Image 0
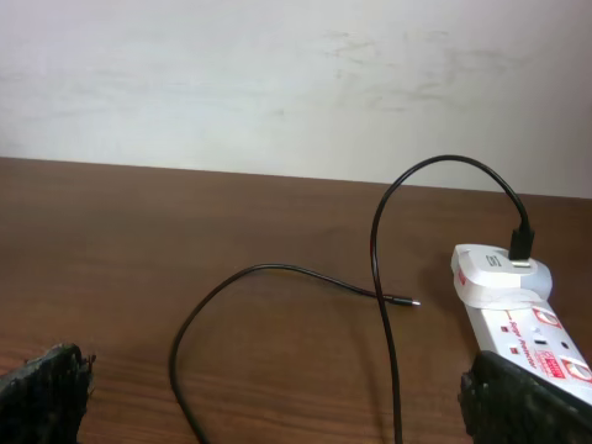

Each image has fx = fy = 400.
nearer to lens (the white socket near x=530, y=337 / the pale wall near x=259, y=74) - The white socket.
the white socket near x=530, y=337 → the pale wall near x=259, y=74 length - 0.45 metres.
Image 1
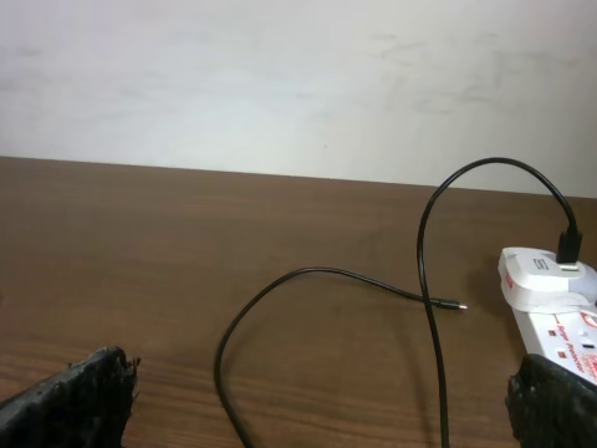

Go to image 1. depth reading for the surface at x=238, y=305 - 0.38 metres.
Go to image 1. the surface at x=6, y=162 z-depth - 0.71 metres.
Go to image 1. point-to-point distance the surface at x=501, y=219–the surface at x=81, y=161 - 0.67 metres.
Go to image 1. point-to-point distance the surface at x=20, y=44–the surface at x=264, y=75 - 0.37 metres.
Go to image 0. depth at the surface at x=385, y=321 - 0.35 metres.
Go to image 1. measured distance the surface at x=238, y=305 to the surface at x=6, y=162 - 0.57 metres.
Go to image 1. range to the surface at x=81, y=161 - 0.70 metres.
